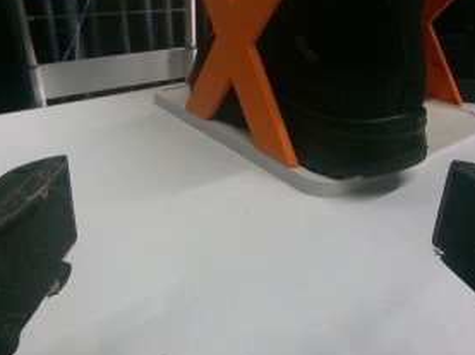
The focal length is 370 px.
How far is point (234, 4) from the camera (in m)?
0.260
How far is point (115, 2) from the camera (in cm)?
201.4
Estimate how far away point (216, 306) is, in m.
0.164
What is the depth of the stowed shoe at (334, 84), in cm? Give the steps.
True size ≈ 9.4 cm
Opposite edges: (279, 101), (424, 59)
Size in the image = sqrt((424 - 279)^2 + (101 - 59)^2) = 151 px
Depth = focal length * true size / size in the image = 370 * 9.4 / 151 = 23.0 cm
